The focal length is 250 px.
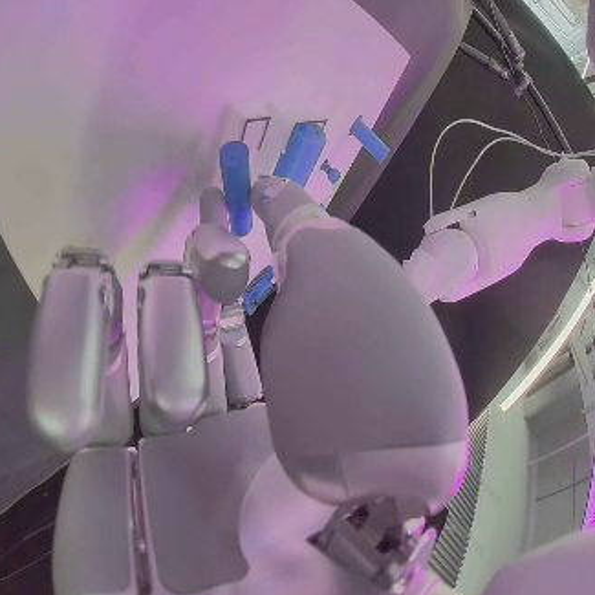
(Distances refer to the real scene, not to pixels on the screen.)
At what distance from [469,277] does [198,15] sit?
0.38 metres

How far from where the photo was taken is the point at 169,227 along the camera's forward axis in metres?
0.13

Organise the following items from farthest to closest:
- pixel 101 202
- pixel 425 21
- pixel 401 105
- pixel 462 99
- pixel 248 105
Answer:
pixel 462 99 → pixel 401 105 → pixel 425 21 → pixel 248 105 → pixel 101 202

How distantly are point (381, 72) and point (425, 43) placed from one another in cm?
14.2

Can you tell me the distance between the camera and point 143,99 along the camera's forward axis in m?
0.07

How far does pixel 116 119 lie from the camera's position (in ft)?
0.20

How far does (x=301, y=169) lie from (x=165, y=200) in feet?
0.27

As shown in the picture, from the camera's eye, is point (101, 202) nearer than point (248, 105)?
Yes

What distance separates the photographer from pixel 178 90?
0.07 meters

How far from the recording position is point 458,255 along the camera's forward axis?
30.6cm

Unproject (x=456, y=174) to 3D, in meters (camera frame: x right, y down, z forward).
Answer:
(0.468, -0.265, 0.599)

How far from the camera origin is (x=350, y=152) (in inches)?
11.65

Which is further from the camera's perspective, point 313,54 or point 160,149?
point 313,54

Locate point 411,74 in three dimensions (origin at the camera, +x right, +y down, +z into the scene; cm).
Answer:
(17.9, -25.7, 28.7)

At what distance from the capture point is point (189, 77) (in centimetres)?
7.5

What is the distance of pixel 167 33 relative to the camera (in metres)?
0.06

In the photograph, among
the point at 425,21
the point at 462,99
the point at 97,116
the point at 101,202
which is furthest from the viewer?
the point at 462,99

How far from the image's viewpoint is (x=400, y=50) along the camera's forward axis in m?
0.20

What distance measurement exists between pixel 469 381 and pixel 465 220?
36.04 inches

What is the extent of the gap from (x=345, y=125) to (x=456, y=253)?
0.21m

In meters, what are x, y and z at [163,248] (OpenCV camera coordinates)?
(-0.082, -0.023, 0.136)

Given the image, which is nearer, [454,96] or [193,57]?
[193,57]

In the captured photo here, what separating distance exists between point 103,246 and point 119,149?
1.71 inches
